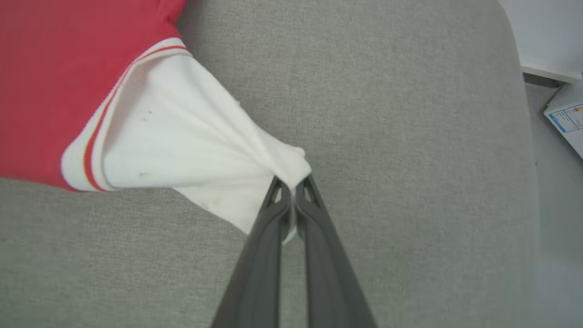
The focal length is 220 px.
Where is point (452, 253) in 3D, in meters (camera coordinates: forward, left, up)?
(0.182, -0.135, -0.077)

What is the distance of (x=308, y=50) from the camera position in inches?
7.86

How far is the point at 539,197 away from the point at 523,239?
5.1 cm

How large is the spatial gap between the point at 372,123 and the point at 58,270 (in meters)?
0.27

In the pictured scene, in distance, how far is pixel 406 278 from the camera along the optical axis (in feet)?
0.57

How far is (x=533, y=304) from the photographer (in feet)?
0.61

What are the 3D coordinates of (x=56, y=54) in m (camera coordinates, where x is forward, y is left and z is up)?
(0.170, 0.192, 0.087)

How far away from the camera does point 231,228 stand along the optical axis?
0.548 feet

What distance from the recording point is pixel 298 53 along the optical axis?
0.20 metres

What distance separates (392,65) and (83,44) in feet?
0.87

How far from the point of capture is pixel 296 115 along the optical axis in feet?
0.61

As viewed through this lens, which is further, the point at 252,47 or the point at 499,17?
the point at 499,17

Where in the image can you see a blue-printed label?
(566, 120)

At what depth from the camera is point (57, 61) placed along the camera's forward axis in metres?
0.17

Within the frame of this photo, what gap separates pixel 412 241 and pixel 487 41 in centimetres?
23.2

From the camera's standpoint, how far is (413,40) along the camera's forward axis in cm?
21.5

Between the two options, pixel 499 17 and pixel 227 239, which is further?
pixel 499 17

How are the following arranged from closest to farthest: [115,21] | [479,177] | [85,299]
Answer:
[85,299]
[115,21]
[479,177]
